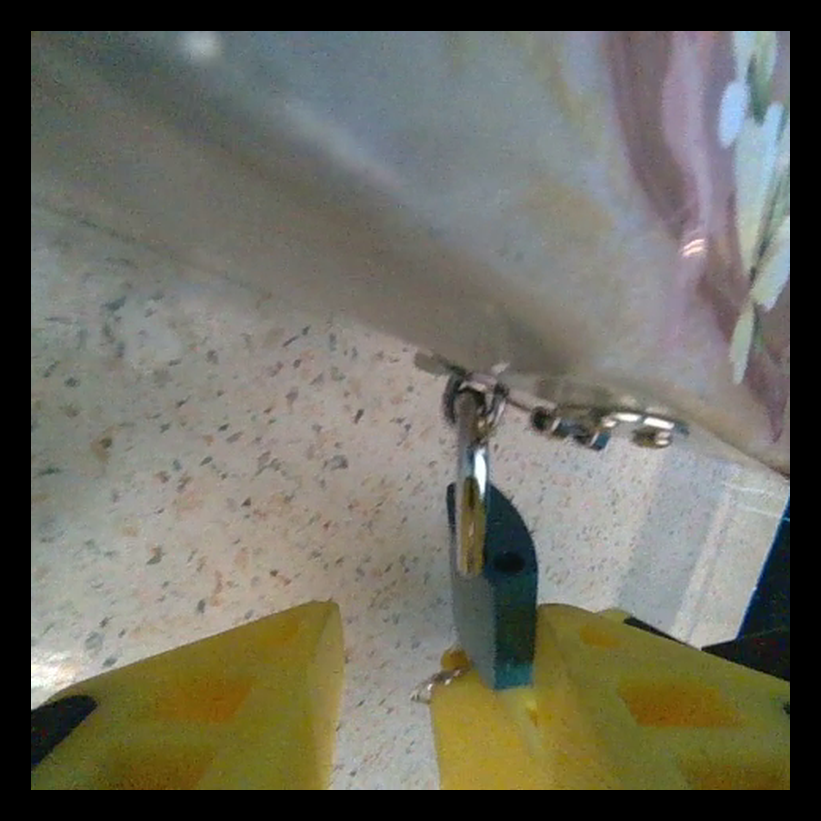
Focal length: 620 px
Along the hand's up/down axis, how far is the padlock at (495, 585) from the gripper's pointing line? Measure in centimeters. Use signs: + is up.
+0.8
